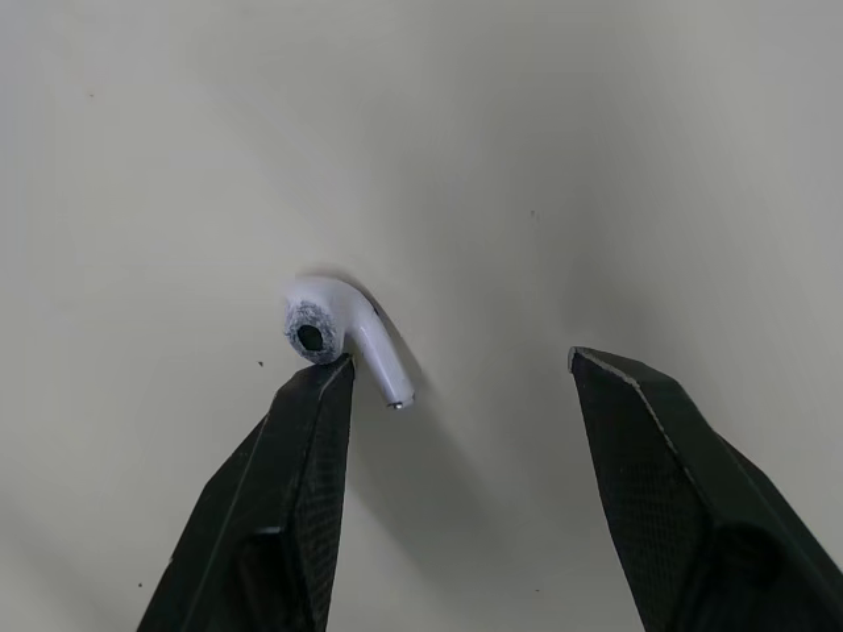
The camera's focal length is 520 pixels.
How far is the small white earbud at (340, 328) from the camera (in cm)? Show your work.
Actual size ≈ 2.6 cm
Edge pixels: (285, 298), (401, 362)
Apparent size = sqrt((401 - 285)^2 + (362 - 298)^2) = 132 px
Distance from the camera = focal length * actual size / apparent size = 520 * 2.6 / 132 = 10.2 cm
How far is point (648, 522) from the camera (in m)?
0.070
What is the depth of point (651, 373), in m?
0.081
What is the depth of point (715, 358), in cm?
10.5
